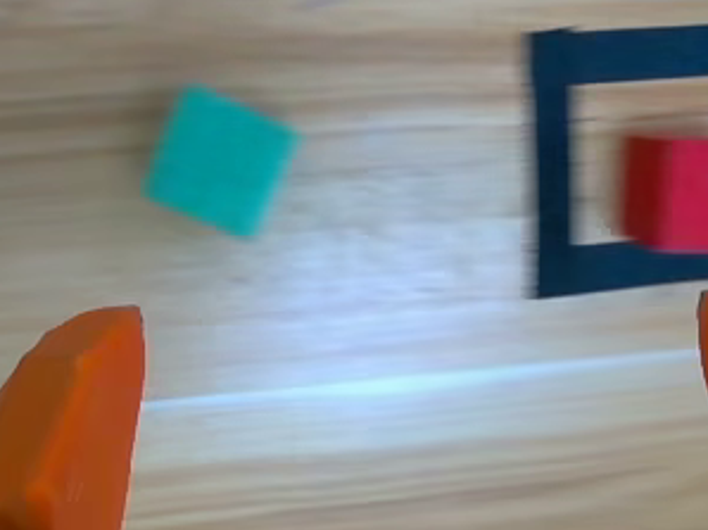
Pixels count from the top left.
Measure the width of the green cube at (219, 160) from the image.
3.9 cm
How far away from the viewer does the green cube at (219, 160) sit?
30.4 cm
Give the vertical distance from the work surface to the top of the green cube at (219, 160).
4.1 cm
